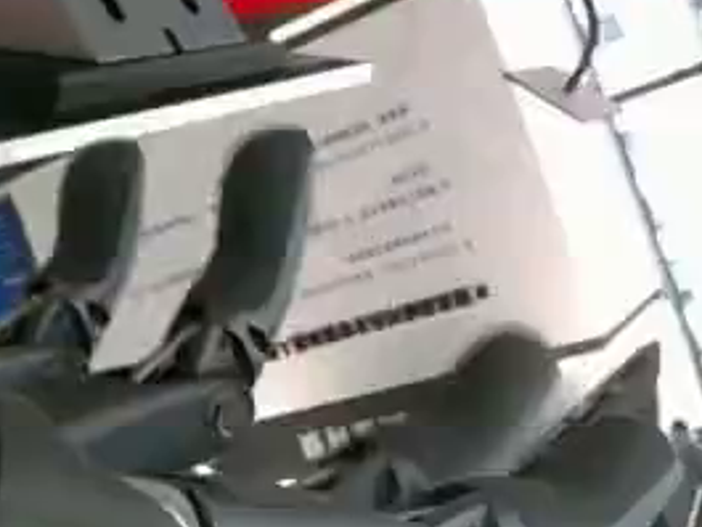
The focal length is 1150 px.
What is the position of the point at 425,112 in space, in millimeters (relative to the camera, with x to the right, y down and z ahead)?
(312, -649, 4881)

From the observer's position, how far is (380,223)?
5.077 meters

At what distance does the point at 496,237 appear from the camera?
4.818 metres

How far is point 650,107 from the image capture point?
4961mm

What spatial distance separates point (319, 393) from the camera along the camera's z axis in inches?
211.29

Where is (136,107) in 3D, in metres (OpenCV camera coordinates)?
(-0.176, -0.128, 0.927)

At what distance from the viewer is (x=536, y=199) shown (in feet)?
15.407

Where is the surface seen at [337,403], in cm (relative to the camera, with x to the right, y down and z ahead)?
(-6.7, 63.7, 533.6)

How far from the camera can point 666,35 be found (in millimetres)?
4875

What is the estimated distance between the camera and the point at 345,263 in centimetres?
520.1

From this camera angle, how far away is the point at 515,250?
478.3 cm

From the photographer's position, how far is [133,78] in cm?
93.7
